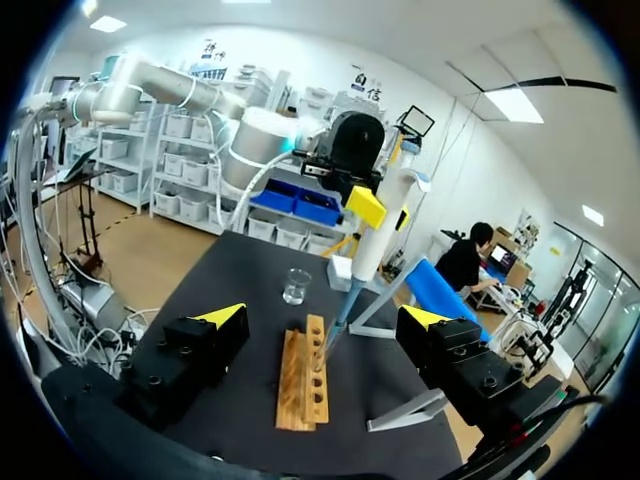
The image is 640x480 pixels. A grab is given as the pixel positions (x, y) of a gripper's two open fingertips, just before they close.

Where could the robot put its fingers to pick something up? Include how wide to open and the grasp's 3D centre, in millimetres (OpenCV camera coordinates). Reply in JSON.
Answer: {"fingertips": [[282, 279], [311, 289]], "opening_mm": 84, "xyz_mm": [-75, 141, 565]}

